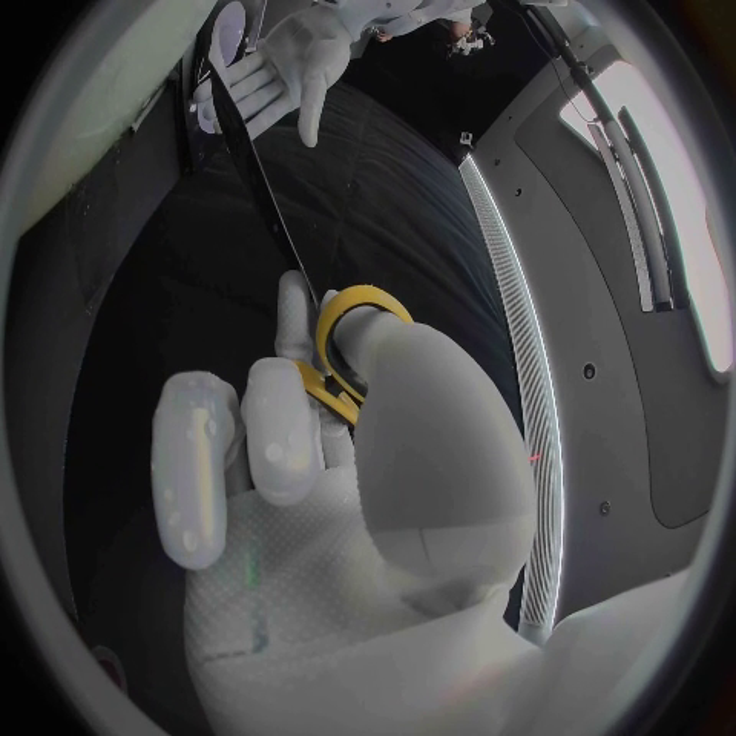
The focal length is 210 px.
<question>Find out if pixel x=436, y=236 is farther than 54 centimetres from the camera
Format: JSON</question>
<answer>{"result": true}</answer>
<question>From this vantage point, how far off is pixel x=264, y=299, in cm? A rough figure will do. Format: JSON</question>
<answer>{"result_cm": 50}</answer>
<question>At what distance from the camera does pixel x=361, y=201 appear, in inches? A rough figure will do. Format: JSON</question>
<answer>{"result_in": 32}</answer>
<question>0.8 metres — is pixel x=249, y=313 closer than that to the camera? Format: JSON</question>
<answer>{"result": true}</answer>
